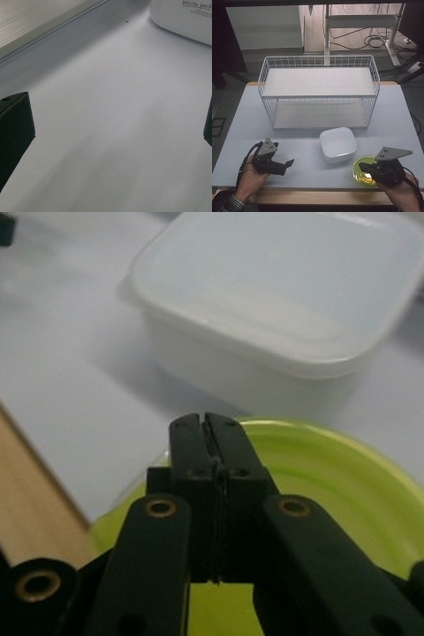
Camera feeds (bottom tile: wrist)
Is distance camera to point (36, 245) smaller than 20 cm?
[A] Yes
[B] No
[B] No

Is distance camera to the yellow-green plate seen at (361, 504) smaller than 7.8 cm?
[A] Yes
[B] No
[B] No

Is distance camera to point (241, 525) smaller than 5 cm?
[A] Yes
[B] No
[B] No

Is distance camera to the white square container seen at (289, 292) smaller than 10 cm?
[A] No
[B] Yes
[A] No

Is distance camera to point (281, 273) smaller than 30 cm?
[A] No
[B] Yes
[B] Yes

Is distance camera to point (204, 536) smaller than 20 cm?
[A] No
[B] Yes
[B] Yes

